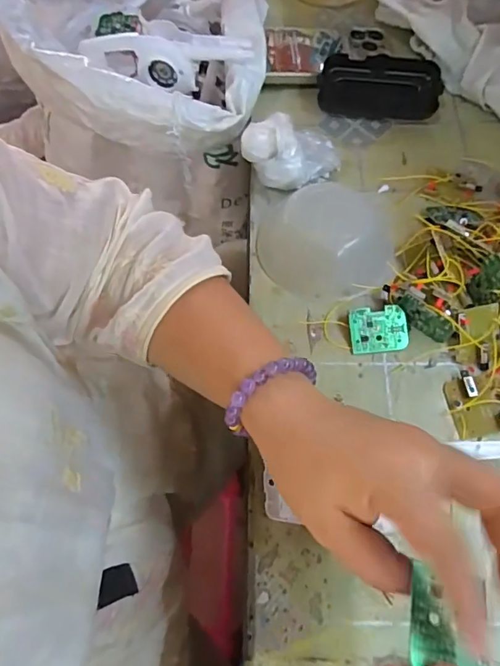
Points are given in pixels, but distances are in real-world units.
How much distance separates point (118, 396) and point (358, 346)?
211mm

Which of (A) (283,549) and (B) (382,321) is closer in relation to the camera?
(A) (283,549)

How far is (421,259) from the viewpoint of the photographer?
0.388m

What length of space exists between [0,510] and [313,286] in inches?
10.09

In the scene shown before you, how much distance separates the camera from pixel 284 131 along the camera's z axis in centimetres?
40.4

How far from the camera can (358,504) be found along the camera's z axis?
0.687 feet

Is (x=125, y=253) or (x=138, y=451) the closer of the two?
(x=125, y=253)

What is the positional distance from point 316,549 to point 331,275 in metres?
0.196

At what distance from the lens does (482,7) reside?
0.490 meters

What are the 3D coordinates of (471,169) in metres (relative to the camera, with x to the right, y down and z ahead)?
(0.202, -0.148, 0.446)

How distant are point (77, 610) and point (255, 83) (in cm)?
43.8

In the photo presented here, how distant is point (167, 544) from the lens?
376 millimetres

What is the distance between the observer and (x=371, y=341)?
36.6 centimetres

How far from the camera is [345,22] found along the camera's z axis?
1.757 ft

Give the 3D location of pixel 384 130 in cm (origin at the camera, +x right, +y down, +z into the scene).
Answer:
(12.9, -19.4, 47.0)

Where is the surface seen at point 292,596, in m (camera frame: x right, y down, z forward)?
(0.026, 0.160, 0.298)

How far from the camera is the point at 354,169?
17.83 inches

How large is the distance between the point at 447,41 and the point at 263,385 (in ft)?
1.344

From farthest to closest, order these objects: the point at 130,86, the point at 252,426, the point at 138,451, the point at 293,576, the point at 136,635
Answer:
the point at 130,86 → the point at 138,451 → the point at 136,635 → the point at 293,576 → the point at 252,426

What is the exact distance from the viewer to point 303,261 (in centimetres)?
38.8

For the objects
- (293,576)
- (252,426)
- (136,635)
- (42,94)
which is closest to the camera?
(252,426)

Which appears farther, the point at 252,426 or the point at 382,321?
the point at 382,321

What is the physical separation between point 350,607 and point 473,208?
1.055ft
